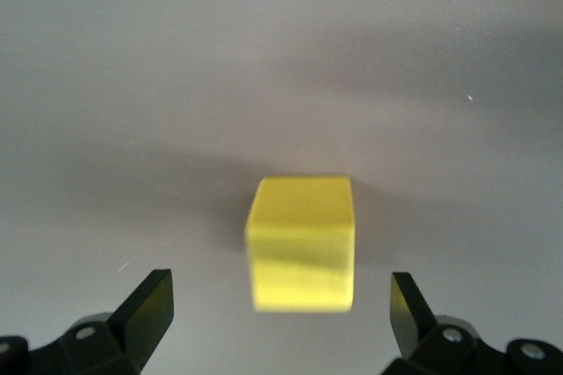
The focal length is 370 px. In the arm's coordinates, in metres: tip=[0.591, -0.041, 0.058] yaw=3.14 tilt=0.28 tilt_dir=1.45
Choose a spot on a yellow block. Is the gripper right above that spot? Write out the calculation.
Yellow block: pixel (300, 243)
Going straight down, the gripper lands at: (286, 267)
Offset right in the picture ≈ 0.006 m
Offset up in the picture ≈ 0.013 m
Picture right, in the arm's axes = (cos(yaw), sin(yaw)) = (cos(3.14), sin(3.14)) = (-1.000, 0.002)
Picture up, in the arm's axes = (-sin(yaw), cos(yaw)) = (-0.002, -1.000)
Move = offset right · picture right + offset up · picture up = 0.006 · (-1.000, 0.002) + 0.013 · (-0.002, -1.000) = (-0.006, -0.013) m
Goal = tip + move = (0.591, -0.041) + (-0.006, -0.013) = (0.585, -0.054) m
Distance to move = √((-0.006)² + (-0.013)²) = 0.014 m
Lined up (within 0.02 m)? 0.014 < 0.02, so yes
